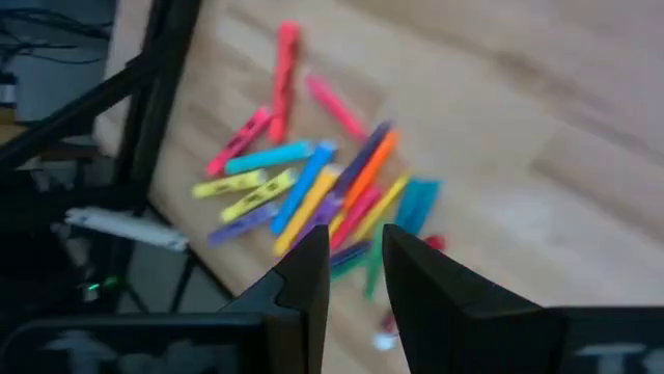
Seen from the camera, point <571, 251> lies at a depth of 243 millimetres.
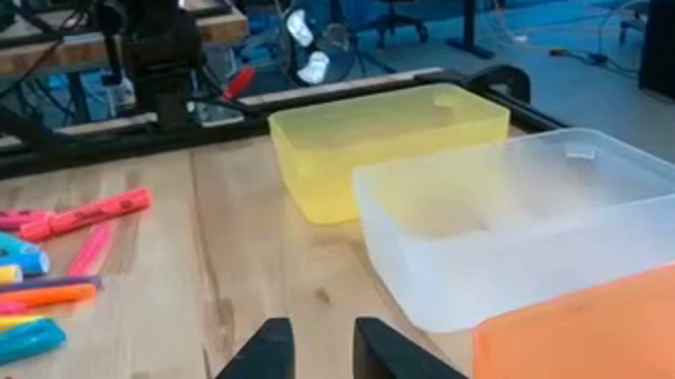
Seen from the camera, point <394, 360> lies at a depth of 89 millimetres.
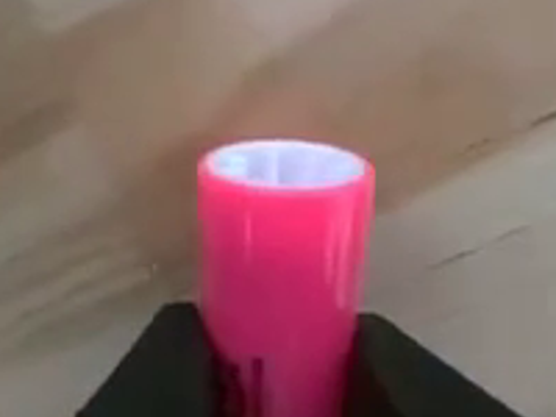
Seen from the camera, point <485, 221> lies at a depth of 115 millimetres.
